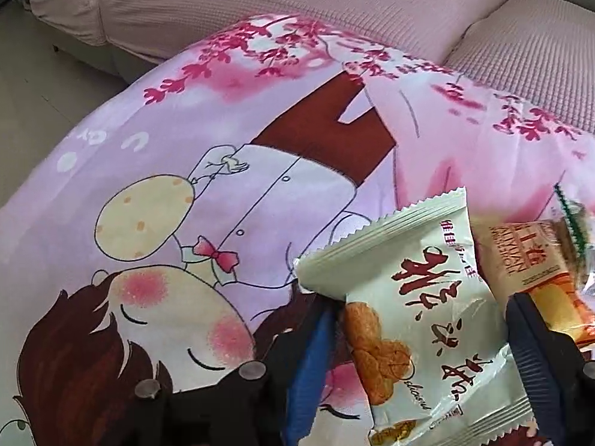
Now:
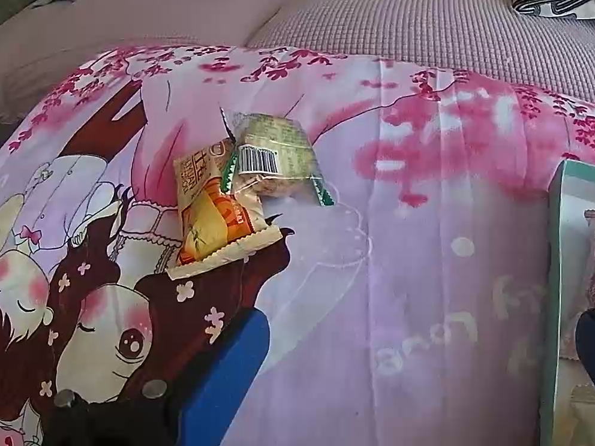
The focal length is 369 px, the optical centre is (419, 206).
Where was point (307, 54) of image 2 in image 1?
[549, 118]
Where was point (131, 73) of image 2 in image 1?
[339, 60]
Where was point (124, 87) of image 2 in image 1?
[337, 76]
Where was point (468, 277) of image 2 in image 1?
out of view
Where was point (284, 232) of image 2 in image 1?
hidden
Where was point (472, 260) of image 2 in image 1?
out of view
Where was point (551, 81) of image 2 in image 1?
out of view
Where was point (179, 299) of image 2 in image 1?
hidden
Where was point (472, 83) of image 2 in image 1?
out of view
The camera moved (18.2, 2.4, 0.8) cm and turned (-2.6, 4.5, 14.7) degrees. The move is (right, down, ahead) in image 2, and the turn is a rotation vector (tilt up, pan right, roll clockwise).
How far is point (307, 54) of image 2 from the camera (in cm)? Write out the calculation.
Same point in image 1: (549, 118)
Lens distortion: too large to triangulate
Depth by eye: about 33.2 cm
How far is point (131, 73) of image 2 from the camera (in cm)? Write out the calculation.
Same point in image 1: (339, 60)
Lens distortion: too large to triangulate
Depth by eye: about 28.7 cm
